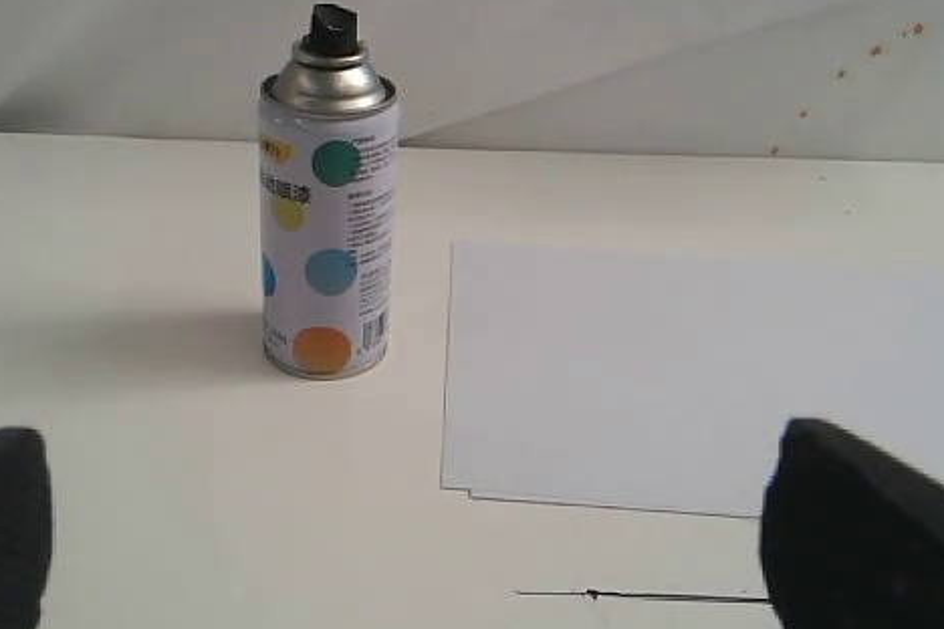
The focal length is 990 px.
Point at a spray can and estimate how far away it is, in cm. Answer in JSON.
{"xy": [329, 111], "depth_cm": 40.0}
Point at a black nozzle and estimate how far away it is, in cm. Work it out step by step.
Position in the image: (333, 25)
Edge pixels: (330, 5), (330, 57)
Apparent span = 57 - 5 = 52 px
Actual span ≈ 2.2 cm
Depth = focal length · actual span / apparent span = 990 · 2.2 / 52 = 41.9 cm
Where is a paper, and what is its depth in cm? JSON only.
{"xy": [620, 382], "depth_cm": 47.0}
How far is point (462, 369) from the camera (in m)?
0.473
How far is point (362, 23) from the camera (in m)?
0.653
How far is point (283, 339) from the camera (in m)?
0.456
